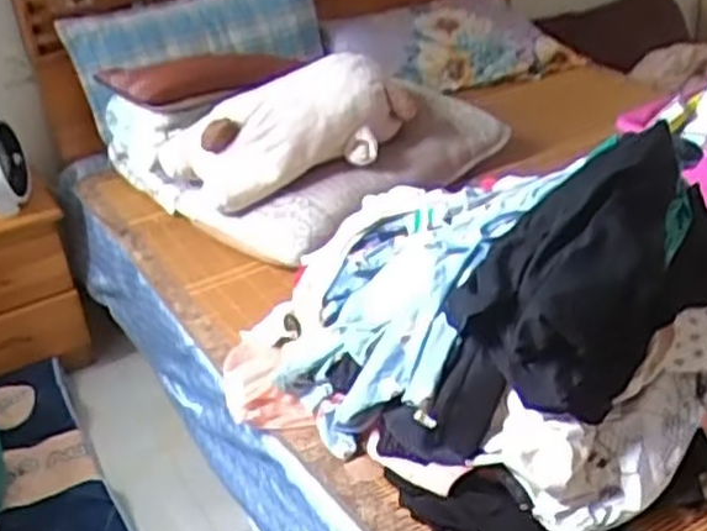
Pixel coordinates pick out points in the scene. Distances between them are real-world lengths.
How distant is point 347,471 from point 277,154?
692mm

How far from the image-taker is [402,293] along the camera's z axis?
117.7cm

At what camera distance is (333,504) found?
1.104m

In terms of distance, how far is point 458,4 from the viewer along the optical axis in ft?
8.115

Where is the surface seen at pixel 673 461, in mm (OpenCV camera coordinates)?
(376, 231, 1041)

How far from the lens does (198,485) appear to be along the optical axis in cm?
169.9

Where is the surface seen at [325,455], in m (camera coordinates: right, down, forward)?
(-0.039, 0.258, 1.163)

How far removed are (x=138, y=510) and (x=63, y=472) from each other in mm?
195

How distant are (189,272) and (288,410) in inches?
15.04

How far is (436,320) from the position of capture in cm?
108.0

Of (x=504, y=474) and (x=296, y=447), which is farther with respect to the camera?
(x=296, y=447)

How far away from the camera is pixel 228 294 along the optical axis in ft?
4.865

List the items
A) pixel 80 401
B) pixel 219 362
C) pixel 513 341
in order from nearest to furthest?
1. pixel 513 341
2. pixel 219 362
3. pixel 80 401

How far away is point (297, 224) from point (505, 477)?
0.660 m

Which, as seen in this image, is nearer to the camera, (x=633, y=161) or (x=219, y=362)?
(x=633, y=161)

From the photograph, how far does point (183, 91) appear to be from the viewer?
1694 mm

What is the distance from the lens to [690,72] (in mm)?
2744

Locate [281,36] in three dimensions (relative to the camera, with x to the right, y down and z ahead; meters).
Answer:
(-0.187, -0.598, 2.226)

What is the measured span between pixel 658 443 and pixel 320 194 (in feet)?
2.529

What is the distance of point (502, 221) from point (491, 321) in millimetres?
177

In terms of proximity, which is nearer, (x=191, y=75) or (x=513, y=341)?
(x=513, y=341)

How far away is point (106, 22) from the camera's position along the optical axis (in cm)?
166.0

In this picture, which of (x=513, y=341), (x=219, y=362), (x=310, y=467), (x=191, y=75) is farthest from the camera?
(x=191, y=75)
